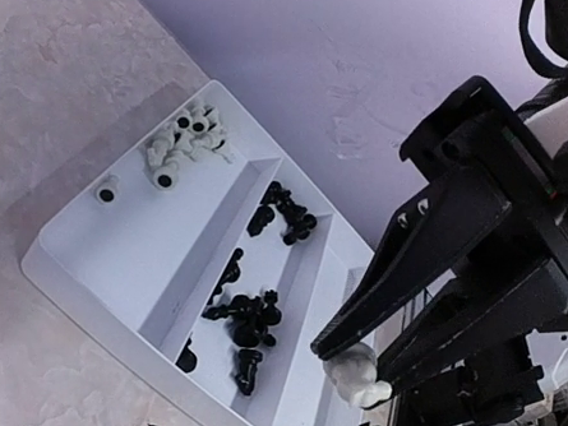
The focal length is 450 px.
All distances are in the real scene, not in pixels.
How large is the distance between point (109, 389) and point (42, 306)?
61mm

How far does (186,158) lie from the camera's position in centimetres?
37.9

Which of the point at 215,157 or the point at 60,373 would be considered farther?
the point at 215,157

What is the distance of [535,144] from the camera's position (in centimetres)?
13.3

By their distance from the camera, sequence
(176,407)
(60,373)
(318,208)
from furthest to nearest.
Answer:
(318,208) > (176,407) > (60,373)

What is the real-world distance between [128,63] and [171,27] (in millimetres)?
181

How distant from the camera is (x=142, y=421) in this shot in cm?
23.5

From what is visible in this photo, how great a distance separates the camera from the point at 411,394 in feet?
1.491

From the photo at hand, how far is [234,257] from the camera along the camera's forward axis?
1.149 feet

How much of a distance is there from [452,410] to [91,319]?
369mm

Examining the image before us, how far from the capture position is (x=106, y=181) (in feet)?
0.957

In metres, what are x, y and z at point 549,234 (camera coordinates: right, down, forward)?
(0.083, 0.006, 0.125)

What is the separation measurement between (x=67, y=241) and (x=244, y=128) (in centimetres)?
22.8

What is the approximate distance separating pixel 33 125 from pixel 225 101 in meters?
0.193

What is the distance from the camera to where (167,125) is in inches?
14.67

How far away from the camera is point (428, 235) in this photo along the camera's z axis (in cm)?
13.3

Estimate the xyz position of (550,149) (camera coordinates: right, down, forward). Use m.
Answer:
(0.088, -0.021, 0.130)

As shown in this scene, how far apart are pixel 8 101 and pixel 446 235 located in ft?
0.949

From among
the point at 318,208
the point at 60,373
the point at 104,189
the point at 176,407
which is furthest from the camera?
the point at 318,208

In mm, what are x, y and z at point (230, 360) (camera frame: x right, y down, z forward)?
(-37, 104, 306)

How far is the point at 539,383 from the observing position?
0.365m

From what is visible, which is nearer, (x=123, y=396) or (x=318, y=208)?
(x=123, y=396)
